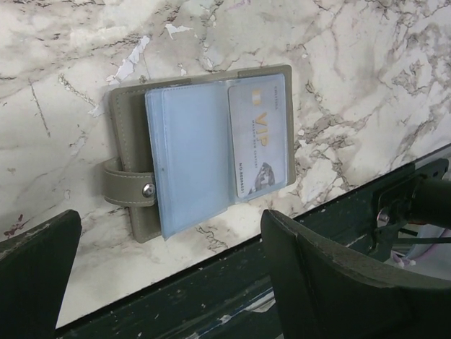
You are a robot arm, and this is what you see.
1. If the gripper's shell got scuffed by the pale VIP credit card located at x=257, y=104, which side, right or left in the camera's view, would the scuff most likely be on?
right
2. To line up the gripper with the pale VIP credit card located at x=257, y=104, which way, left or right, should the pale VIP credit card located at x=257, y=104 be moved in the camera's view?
left
